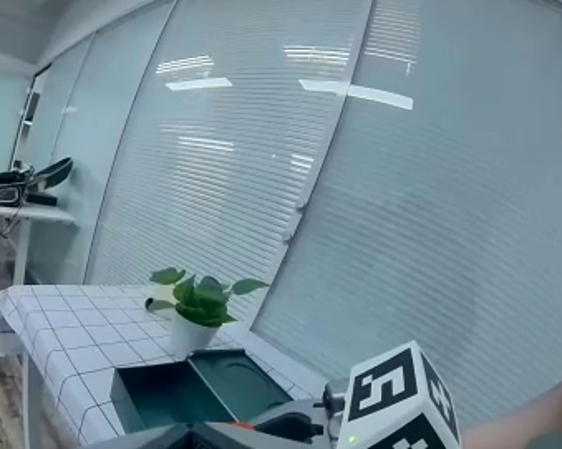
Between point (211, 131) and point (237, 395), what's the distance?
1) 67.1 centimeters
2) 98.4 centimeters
2)
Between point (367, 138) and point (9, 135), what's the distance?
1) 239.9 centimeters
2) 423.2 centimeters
2)
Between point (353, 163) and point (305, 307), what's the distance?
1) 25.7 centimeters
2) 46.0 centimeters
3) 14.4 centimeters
2)
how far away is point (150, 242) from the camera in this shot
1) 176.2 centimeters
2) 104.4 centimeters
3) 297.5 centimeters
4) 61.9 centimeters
2)
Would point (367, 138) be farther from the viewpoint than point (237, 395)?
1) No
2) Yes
2)
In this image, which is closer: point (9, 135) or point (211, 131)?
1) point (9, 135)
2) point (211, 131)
2)
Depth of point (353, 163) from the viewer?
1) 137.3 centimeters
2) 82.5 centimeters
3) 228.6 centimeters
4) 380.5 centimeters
2)
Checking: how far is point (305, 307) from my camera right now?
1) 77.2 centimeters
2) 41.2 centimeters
1)
